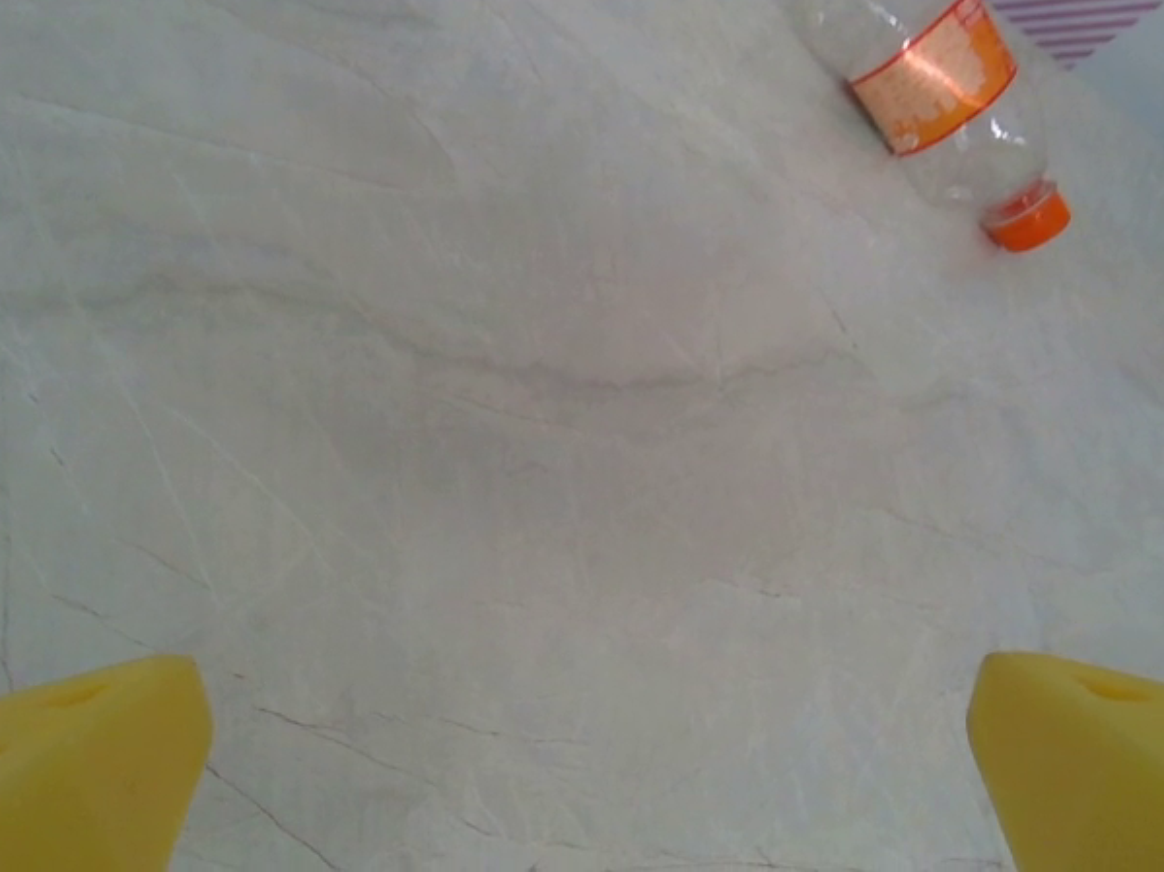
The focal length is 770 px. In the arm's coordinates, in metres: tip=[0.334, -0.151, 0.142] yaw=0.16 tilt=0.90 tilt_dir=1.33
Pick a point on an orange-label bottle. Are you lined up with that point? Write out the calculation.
Orange-label bottle: pixel (953, 67)
Spot straight below the gripper: (372, 693)
Error right in the image ≈ 0.195 m
Error up in the image ≈ 0.234 m
Image right, in the arm's axes = (cos(yaw), sin(yaw)) = (cos(0.16), sin(0.16)) = (0.987, 0.159)
Image up, in the arm's axes = (-sin(yaw), cos(yaw)) = (-0.159, 0.987)
Move = error right · image right + error up · image up = 0.195 · (0.987, 0.159) + 0.234 · (-0.159, 0.987) = (0.155, 0.262) m
Goal = tip + move = (0.334, -0.151) + (0.155, 0.262) = (0.489, 0.111) m
Length of the move = √(0.155² + 0.262²) = 0.304 m
Lined up (within 0.02 m)? 0.304 ≥ 0.02, so no
